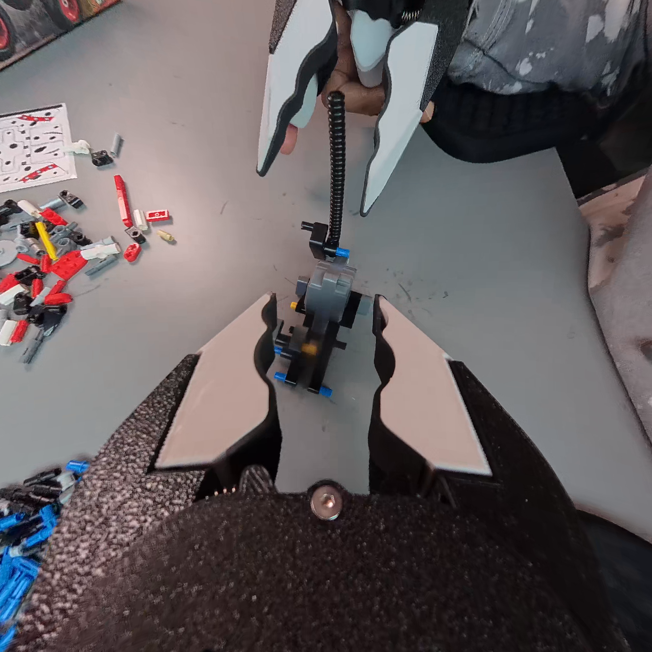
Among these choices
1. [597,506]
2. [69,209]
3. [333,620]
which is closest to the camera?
[333,620]

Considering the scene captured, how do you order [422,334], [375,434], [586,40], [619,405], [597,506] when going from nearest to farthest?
1. [375,434]
2. [422,334]
3. [597,506]
4. [619,405]
5. [586,40]

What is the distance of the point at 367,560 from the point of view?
0.044 metres

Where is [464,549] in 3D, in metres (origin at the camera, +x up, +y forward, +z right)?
(-0.037, 0.046, 0.023)

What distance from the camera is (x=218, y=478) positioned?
0.063 meters

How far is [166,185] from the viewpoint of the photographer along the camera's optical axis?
0.794 feet

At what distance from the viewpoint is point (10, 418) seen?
169 mm

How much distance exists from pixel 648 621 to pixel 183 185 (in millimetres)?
402

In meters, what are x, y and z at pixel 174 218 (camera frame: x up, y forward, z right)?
(0.090, 0.230, -0.128)

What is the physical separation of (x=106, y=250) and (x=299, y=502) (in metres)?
0.243

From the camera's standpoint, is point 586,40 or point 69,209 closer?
point 69,209

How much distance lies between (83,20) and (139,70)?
114mm

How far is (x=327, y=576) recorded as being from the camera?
4.3 cm

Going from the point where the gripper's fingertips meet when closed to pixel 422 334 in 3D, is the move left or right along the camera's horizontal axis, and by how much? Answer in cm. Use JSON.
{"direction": "right", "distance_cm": 3.7}

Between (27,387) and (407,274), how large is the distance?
0.274 meters

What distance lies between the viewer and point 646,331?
0.593 feet

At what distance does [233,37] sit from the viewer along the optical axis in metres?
0.327

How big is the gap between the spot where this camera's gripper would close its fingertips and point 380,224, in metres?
0.120

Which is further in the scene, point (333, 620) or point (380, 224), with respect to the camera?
point (380, 224)

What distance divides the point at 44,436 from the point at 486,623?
0.234 meters

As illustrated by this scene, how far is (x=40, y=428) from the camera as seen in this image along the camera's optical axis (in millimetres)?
168

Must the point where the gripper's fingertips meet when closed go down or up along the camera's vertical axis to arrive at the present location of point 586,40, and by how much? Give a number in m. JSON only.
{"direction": "up", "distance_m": 0.247}

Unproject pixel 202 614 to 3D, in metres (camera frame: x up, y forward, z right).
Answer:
(-0.041, 0.039, -0.018)

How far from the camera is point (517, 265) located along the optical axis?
0.743 feet

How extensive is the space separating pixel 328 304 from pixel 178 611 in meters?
0.131

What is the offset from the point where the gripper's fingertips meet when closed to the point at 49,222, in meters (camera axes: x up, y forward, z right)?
(0.067, 0.064, -0.219)
